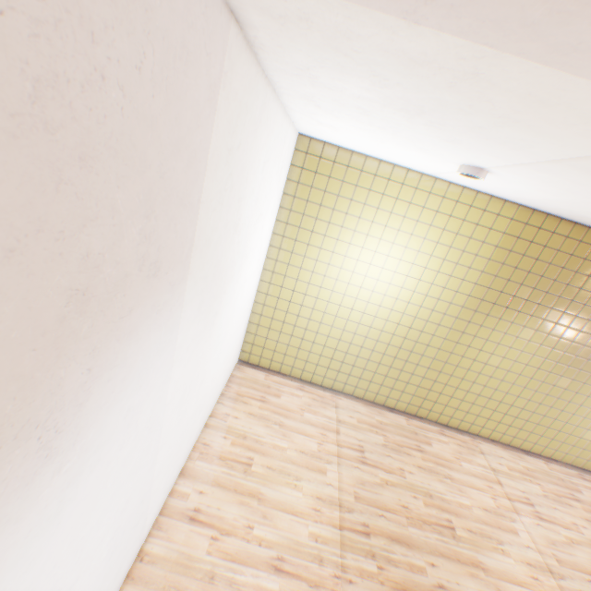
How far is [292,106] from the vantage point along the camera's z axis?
2980 millimetres

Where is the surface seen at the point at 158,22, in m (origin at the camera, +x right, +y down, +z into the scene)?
(-0.45, -0.90, 0.97)

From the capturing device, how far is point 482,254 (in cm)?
500

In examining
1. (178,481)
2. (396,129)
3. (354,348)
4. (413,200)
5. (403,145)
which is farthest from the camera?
(354,348)

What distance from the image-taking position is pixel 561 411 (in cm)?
588

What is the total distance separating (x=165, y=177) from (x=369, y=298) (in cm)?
465

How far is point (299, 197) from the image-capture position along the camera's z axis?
4.99 m

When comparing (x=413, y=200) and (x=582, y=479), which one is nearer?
(x=413, y=200)

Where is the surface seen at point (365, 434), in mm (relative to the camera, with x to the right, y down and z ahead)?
(1260, 2511, 5340)

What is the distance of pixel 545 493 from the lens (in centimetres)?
531

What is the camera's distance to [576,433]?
237 inches

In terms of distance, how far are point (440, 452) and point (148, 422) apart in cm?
546

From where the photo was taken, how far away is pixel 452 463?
17.5 ft

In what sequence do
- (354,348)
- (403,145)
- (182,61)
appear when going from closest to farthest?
1. (182,61)
2. (403,145)
3. (354,348)

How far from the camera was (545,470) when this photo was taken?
232 inches

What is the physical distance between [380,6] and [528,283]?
5.56 meters

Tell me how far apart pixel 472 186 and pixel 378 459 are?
4553 millimetres

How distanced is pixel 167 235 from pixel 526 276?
5821 mm

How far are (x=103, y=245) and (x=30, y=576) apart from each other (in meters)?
1.45

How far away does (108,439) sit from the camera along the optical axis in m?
1.55

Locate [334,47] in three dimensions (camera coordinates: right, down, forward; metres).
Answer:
(0.19, -1.20, 1.44)

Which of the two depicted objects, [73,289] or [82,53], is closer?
[82,53]

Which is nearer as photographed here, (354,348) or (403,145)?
(403,145)
